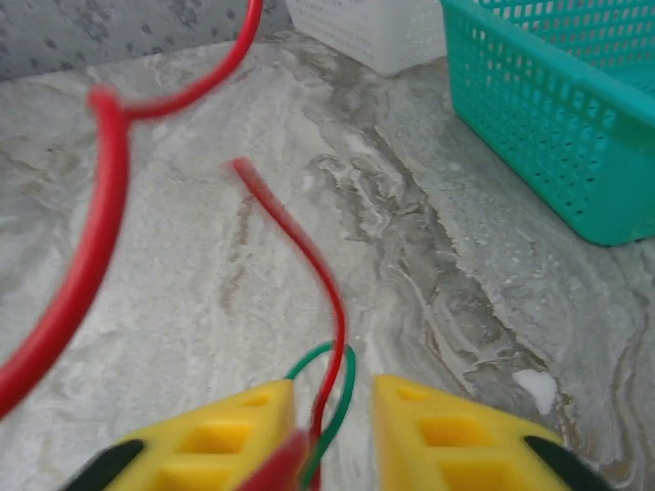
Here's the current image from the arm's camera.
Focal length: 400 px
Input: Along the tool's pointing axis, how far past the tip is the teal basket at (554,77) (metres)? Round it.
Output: around 0.16 metres
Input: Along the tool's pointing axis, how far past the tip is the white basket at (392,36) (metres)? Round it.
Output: around 0.36 metres
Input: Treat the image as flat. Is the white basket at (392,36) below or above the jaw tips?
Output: above
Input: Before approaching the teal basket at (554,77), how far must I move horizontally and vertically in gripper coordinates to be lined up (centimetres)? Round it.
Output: 12 centimetres to the right / 6 centimetres up
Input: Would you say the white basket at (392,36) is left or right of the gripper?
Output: right
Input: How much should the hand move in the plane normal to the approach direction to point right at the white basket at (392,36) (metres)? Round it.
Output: 0.06 metres to the right / 0.09 metres up
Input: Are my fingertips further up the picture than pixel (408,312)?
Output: no
